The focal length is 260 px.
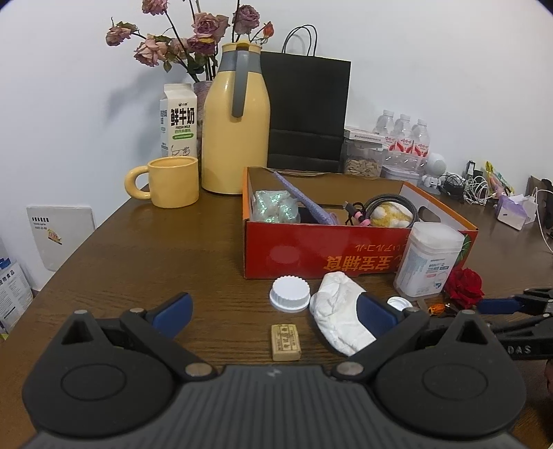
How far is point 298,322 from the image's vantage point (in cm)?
22.7

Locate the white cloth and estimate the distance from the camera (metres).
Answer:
[340,321], 0.208 metres

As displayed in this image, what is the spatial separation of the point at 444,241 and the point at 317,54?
629 mm

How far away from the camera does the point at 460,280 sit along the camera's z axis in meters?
0.253

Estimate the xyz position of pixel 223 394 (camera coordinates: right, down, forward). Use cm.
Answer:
(-1.2, 3.7, 4.9)

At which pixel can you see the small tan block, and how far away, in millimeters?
(285, 342), 191 millimeters

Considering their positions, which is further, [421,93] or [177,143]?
[421,93]

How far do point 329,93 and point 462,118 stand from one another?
549mm

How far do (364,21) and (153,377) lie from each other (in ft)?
2.840

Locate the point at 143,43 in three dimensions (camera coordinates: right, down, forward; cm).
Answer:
(-26.9, -38.4, 37.4)

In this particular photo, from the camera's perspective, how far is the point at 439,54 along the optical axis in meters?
0.569

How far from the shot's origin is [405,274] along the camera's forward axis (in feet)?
0.840

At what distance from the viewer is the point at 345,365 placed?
0.198 ft

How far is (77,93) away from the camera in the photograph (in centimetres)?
57.6

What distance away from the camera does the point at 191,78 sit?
0.611 m

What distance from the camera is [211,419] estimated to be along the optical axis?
41 mm

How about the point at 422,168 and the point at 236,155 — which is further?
the point at 422,168

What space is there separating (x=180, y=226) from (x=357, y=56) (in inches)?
26.28

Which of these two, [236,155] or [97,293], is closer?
[97,293]
